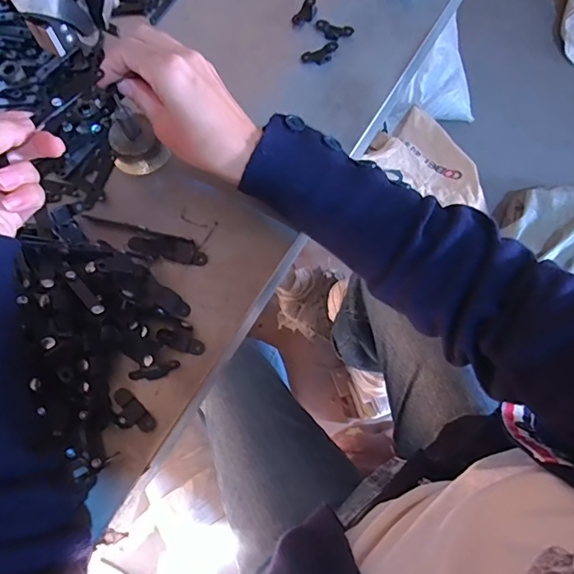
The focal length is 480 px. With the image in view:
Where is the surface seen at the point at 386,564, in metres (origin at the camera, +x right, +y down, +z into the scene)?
(0.052, 0.146, 0.251)

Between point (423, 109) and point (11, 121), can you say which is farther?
point (423, 109)

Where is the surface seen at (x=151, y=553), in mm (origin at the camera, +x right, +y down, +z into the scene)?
(-296, 584, 1042)

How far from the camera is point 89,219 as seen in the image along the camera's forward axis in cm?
36.6

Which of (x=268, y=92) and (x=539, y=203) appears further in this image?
(x=539, y=203)

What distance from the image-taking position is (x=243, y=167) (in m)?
0.316

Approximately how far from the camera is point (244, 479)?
560 mm

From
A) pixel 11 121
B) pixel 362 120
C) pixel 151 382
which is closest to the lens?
pixel 11 121

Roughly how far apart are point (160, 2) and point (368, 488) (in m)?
0.516

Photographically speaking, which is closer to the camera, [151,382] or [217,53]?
[151,382]

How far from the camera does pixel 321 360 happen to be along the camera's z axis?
1.134 m

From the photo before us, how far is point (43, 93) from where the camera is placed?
399 millimetres

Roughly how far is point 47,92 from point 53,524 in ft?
1.105

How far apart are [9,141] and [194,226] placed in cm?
13.4

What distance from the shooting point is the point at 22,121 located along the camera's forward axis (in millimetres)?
283

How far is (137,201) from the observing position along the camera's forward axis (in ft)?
1.244

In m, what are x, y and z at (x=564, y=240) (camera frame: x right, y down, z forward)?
(0.691, -0.116, 1.186)

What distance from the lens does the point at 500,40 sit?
1.564 m

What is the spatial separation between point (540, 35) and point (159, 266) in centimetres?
168.1

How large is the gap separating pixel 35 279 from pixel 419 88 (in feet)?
4.143

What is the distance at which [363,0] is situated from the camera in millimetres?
437

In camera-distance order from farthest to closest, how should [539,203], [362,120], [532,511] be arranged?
[539,203] > [362,120] > [532,511]
